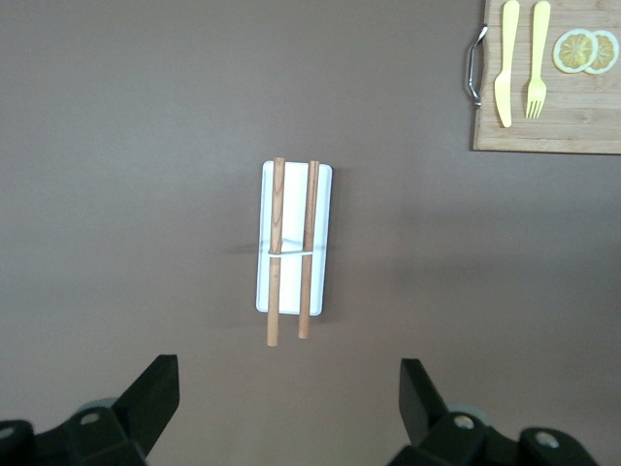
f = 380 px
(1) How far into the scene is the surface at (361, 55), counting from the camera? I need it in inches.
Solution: 22.1 in
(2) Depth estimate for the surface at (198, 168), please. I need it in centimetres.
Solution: 58.5 cm
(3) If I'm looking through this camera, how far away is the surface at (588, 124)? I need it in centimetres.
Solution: 56.2 cm
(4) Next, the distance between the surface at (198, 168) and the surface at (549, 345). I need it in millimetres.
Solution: 643 mm
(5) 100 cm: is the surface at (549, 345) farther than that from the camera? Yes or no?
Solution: No
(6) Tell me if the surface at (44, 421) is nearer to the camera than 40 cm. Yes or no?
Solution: No
